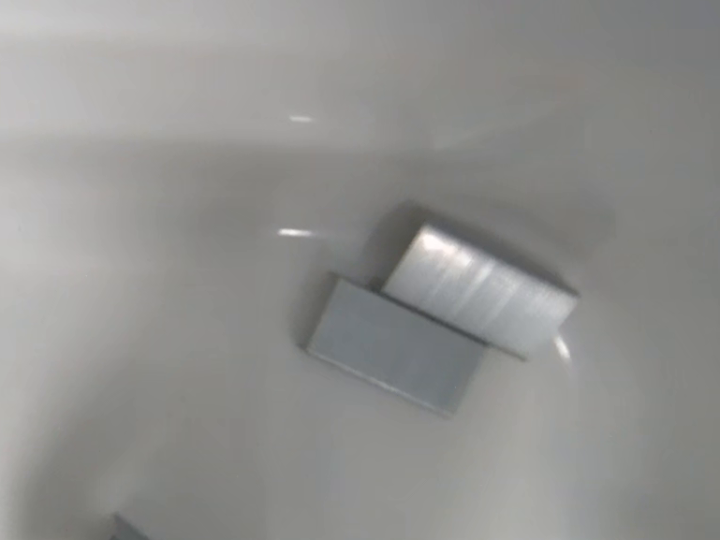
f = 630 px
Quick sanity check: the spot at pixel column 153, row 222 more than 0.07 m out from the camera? yes
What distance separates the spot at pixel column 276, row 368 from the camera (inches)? 4.2 in or so.
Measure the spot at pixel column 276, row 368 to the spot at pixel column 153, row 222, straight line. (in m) approx 0.031 m
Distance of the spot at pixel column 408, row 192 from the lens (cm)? That's 11.2 cm.
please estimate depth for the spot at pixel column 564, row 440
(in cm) The spot at pixel column 564, row 440 sits about 12.7 cm away.
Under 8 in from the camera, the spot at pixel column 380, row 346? yes
